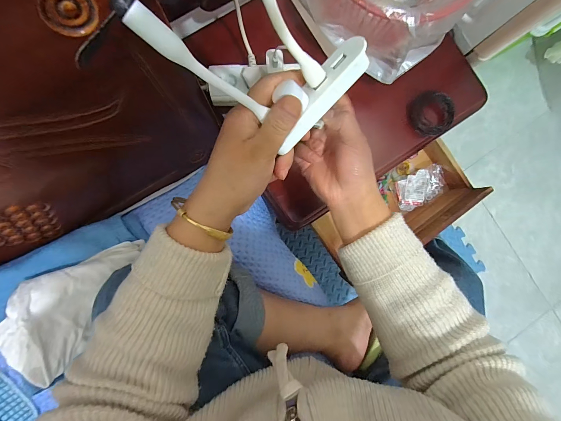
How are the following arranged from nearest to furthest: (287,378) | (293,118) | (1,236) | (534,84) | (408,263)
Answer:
(293,118) → (287,378) → (408,263) → (1,236) → (534,84)

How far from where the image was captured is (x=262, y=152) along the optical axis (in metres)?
0.219

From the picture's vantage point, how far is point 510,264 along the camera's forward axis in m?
0.998

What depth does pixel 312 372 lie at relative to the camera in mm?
372

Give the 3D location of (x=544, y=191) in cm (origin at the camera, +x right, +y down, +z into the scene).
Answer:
(98.3, -7.3, 101.8)

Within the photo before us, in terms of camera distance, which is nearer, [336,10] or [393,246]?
[393,246]

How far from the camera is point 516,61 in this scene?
999mm

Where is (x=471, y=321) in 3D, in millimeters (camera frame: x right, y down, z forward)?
(183, 106, 268)

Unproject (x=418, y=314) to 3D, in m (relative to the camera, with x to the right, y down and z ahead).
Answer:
(0.134, 0.100, 0.271)

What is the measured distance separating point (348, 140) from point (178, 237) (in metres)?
0.180

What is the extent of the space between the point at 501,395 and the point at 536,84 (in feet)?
4.202

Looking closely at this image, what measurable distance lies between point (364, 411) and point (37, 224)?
0.433 m

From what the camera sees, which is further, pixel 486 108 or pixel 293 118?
pixel 486 108

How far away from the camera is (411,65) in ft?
1.448

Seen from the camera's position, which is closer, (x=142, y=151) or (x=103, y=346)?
(x=103, y=346)

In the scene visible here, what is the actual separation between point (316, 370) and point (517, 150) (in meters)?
1.150

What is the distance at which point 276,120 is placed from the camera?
206 mm

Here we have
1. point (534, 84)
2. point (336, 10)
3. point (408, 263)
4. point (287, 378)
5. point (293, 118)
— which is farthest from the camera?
point (534, 84)

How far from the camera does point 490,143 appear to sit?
1.043 metres

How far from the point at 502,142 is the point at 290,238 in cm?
88.9

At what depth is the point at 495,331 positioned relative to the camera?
98.1cm

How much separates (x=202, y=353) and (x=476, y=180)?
1158 millimetres

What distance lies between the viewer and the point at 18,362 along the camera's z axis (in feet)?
1.230
